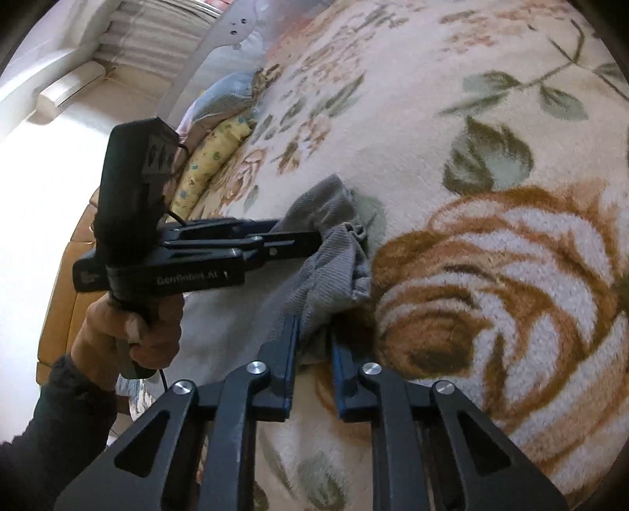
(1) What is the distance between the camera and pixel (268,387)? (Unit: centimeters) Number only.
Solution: 7.4
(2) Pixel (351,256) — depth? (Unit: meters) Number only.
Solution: 0.120
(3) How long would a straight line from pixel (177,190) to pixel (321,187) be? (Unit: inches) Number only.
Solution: 25.5
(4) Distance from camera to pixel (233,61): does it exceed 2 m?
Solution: No.
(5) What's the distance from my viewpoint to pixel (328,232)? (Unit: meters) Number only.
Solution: 0.161
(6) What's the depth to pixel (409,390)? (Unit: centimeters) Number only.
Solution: 7.0
